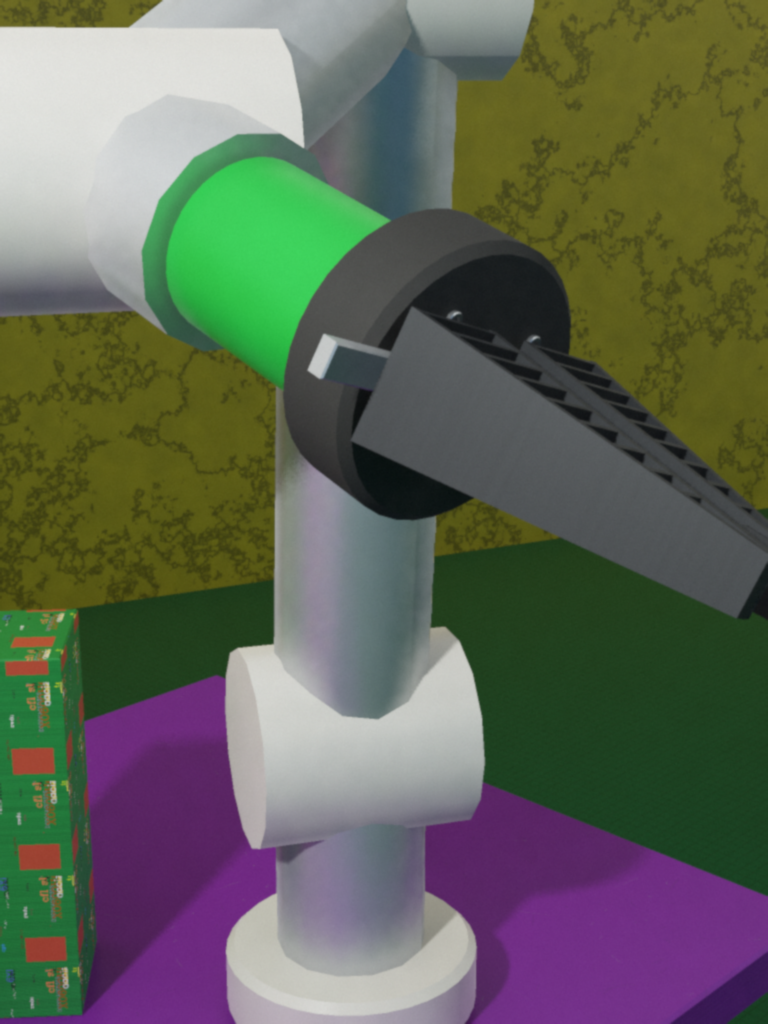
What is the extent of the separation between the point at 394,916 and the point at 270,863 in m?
0.19

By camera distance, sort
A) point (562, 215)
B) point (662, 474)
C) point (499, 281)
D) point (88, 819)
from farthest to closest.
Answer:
point (562, 215) → point (88, 819) → point (499, 281) → point (662, 474)

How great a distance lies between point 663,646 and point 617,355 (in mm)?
929

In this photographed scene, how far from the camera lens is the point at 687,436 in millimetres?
3987

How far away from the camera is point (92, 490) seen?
3349 mm

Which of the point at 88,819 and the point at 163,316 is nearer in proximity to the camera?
the point at 163,316

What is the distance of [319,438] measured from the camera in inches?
16.39

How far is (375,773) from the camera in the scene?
0.71m

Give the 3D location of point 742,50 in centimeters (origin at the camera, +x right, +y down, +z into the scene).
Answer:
(85.8, -110.4, 377.2)

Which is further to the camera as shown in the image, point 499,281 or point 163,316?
point 163,316

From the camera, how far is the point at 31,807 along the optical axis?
2.457ft

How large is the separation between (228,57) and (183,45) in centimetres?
1.6

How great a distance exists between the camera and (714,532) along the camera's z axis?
0.35 m

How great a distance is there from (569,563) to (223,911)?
9.424ft

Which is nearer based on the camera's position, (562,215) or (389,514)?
(389,514)

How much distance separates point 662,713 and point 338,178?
2.34 m

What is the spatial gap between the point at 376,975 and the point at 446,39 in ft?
1.41

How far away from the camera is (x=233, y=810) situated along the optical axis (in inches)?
39.22

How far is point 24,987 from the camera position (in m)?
0.78

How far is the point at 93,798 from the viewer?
3.323ft

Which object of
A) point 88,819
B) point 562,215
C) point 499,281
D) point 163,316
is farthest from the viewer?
point 562,215

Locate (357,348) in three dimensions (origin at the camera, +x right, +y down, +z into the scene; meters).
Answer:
(-0.006, -0.040, 0.386)

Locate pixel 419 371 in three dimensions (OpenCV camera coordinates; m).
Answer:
(0.009, -0.035, 0.389)
